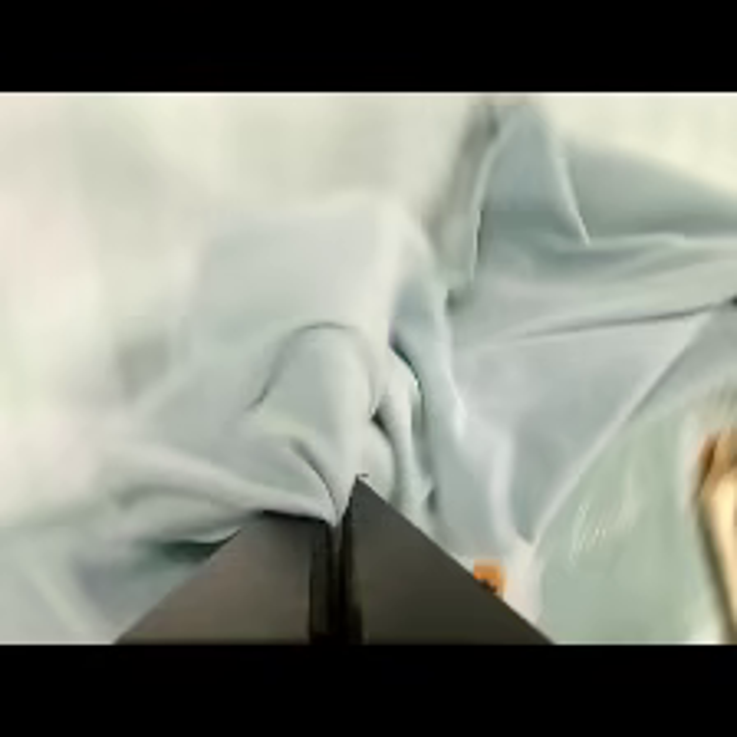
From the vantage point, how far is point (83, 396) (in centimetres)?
36.7

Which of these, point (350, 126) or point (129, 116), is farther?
point (350, 126)

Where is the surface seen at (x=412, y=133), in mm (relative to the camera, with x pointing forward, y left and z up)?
(454, -40, 143)

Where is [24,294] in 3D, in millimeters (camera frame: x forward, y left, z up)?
(348, 140, 38)

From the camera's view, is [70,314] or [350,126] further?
[350,126]

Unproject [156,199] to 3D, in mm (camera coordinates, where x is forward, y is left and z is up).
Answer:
(377, 89, 87)

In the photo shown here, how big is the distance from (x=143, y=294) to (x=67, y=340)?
4.2 centimetres

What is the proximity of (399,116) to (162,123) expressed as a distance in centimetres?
14.4

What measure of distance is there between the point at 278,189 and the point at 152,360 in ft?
0.363

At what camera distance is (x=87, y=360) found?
368 millimetres

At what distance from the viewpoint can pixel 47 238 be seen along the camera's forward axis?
35.0 centimetres

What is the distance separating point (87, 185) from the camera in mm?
356

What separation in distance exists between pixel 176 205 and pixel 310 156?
83mm

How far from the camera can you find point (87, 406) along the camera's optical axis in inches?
14.50

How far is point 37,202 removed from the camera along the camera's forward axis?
1.131 ft

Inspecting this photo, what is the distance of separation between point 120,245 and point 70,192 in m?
0.032

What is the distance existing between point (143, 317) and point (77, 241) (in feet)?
0.153

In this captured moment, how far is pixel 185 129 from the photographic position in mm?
378

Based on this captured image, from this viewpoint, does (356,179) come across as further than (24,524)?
Yes

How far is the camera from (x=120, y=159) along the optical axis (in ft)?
1.191

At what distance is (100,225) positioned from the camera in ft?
1.193
